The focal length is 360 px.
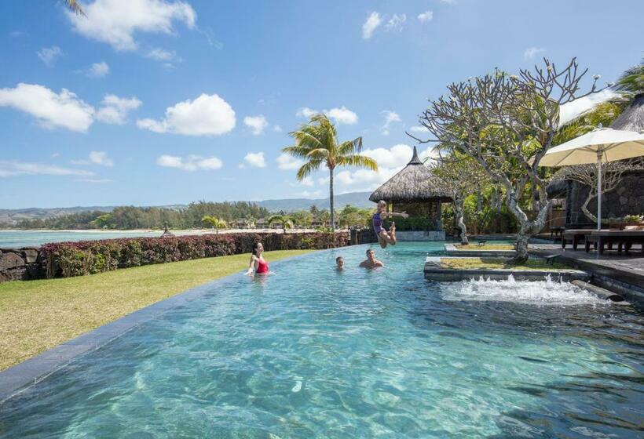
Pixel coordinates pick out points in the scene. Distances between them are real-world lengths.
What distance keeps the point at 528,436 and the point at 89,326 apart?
5625 mm

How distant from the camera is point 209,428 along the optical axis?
3.01 meters

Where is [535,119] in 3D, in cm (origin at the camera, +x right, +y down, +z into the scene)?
(603, -283, 1011)

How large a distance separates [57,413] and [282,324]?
10.3 ft

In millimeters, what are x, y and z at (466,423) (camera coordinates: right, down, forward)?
(1207, 1705, 2979)

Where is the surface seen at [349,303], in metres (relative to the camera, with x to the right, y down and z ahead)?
(0.56, 1.70, 7.19)

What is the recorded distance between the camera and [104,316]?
5840mm

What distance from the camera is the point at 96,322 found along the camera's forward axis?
5473 millimetres

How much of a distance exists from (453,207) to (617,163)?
13064mm

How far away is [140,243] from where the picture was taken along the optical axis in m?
13.0

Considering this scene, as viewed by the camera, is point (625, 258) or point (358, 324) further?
point (625, 258)

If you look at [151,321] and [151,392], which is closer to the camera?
[151,392]

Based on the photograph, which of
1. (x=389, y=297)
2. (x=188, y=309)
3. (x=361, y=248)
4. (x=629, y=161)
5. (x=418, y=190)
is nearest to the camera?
(x=188, y=309)

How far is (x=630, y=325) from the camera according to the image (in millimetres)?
4969

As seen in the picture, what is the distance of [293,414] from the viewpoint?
323 centimetres

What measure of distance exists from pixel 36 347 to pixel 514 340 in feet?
19.9

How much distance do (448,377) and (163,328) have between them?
406 cm

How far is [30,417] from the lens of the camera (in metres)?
3.03

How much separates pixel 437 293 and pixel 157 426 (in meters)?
5.88

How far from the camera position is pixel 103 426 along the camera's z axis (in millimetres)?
3018

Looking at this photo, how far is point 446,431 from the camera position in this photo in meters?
2.89

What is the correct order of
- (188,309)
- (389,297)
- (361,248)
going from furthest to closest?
1. (361,248)
2. (389,297)
3. (188,309)
